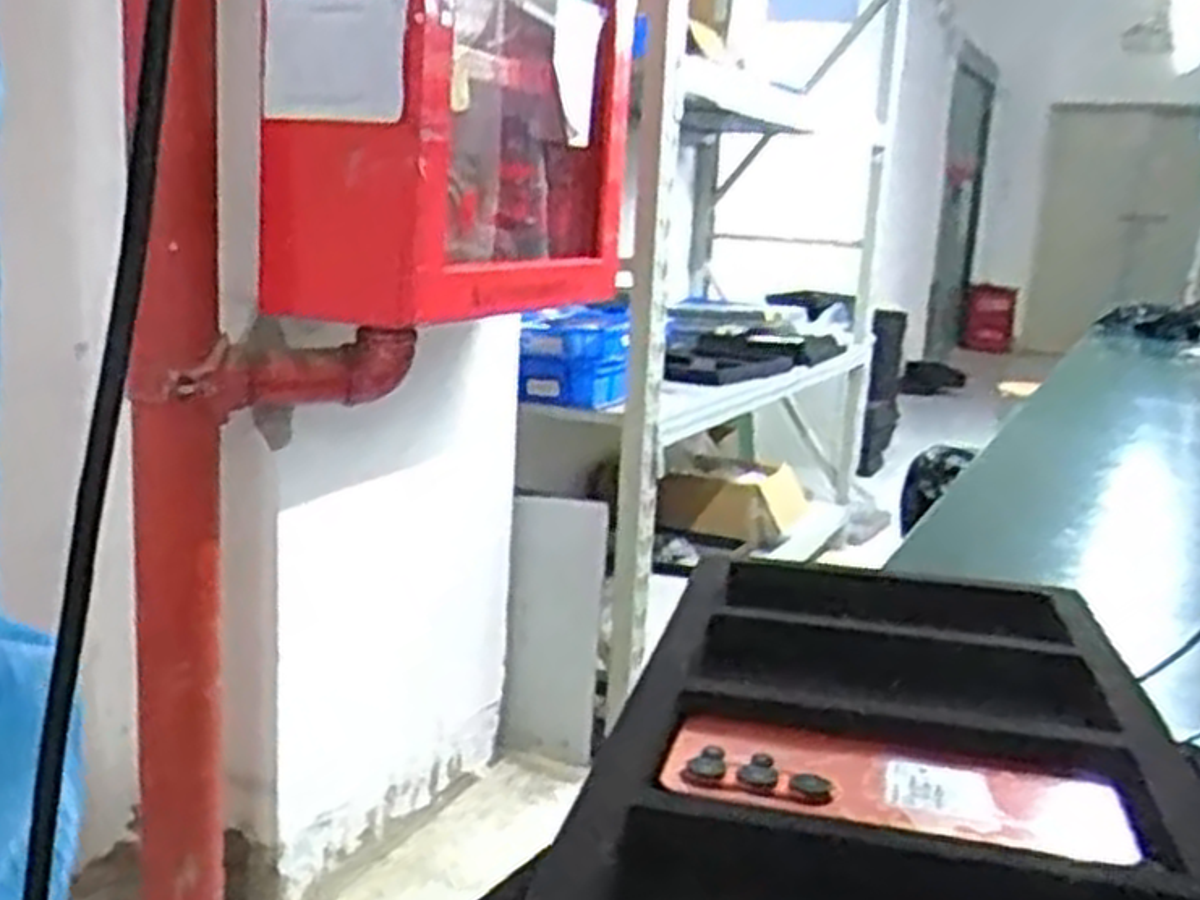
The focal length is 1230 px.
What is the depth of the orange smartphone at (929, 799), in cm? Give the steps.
Edge pixels: (666, 752), (1136, 833)
True span across the view ≈ 18.7 cm
Span in the image = √((1136 - 666)² + (833 - 752)²) = 477 px
Distance = focal length × true span / span in the image = 1230 × 18.7 / 477 = 48.2 cm
